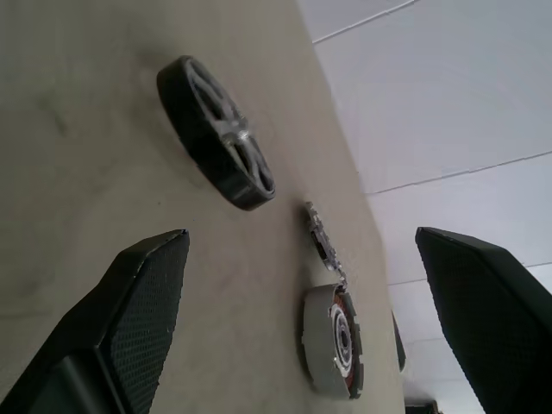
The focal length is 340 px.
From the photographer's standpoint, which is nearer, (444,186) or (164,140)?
(164,140)

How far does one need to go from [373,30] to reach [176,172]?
23.83 inches

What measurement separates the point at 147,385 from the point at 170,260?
0.097ft

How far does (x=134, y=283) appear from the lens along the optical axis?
0.067m

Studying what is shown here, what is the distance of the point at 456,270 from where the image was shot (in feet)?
0.267

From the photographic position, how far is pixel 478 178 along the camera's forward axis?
80.9 centimetres

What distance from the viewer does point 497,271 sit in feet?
0.222

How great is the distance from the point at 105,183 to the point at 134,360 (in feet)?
0.288

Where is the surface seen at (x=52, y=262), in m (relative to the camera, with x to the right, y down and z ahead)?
(-0.071, 0.018, 0.107)

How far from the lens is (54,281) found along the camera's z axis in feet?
0.349

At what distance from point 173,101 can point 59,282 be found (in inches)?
3.18

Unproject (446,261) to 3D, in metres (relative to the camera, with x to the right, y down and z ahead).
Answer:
(0.044, 0.014, 0.086)

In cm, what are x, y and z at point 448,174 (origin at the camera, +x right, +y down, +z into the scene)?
(41.5, -7.6, 81.2)

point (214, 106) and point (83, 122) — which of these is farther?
point (214, 106)

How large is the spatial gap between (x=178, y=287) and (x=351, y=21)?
0.673 m

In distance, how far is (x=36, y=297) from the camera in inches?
3.96

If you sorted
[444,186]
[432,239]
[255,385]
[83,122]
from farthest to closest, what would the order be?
[444,186] → [255,385] → [83,122] → [432,239]

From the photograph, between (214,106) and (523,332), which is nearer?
(523,332)

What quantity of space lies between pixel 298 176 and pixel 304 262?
3.94 inches

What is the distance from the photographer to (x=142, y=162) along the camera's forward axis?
0.512ft

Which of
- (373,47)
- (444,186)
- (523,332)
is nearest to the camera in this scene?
(523,332)

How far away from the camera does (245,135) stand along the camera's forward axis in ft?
0.575

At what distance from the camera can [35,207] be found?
106 mm
